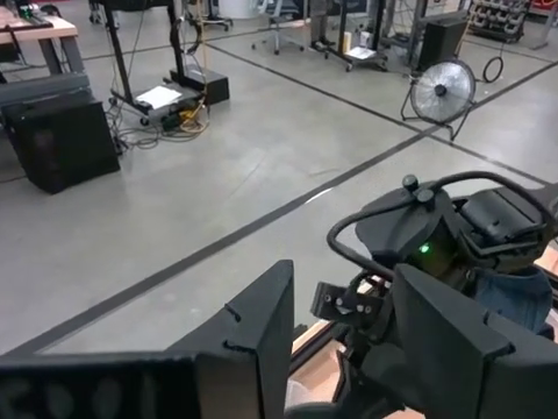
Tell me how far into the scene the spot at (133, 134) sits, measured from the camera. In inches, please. Around 128.6 inches.
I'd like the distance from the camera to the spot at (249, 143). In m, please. Around 3.177 metres.
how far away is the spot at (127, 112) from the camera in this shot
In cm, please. Around 360.0 centimetres.
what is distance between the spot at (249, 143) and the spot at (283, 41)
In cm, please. Around 305.4 centimetres.
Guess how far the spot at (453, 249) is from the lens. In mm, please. Around 296 millimetres.
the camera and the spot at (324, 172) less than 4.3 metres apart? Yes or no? Yes.
